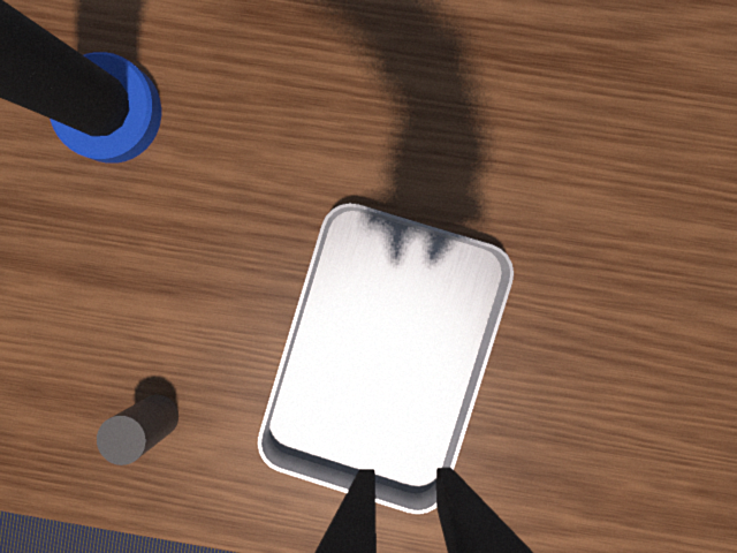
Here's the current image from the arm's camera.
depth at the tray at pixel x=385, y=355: 16.2 inches
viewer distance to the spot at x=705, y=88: 15.7 inches
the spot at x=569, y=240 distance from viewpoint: 16.0 inches
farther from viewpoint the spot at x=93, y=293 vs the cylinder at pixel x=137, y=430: the spot at x=93, y=293
